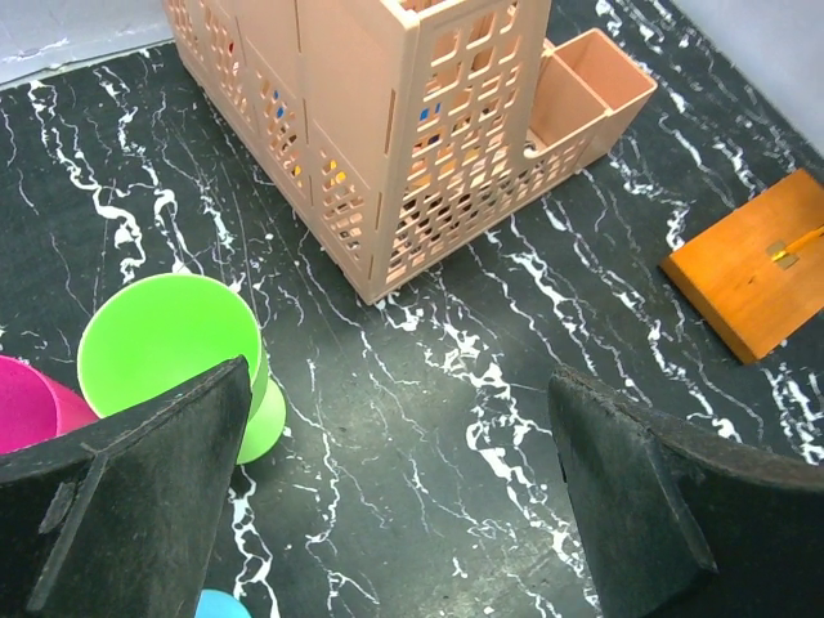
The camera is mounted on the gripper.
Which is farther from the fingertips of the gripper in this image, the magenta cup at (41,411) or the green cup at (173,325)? magenta cup
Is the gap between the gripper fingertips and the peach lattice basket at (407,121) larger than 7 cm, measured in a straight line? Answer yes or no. Yes
